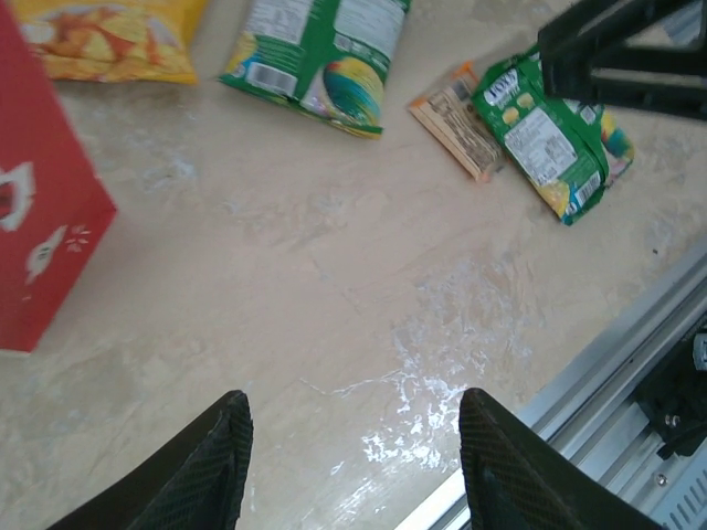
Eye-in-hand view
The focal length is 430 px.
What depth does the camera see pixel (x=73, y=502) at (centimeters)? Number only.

25.7

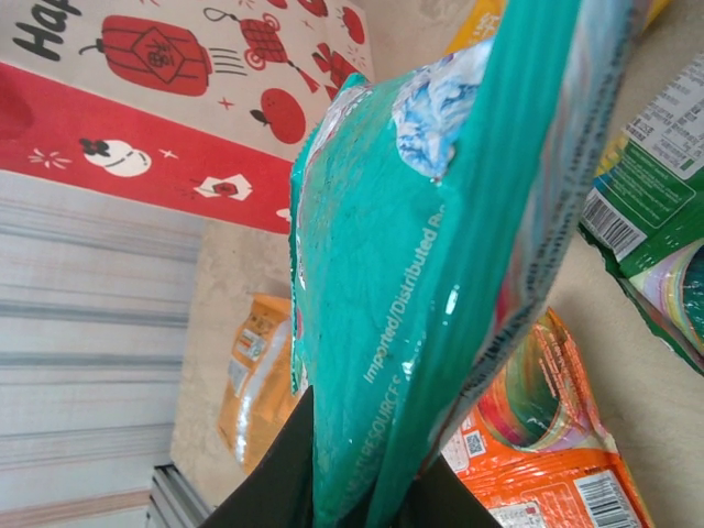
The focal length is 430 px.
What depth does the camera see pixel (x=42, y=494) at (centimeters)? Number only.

64.1

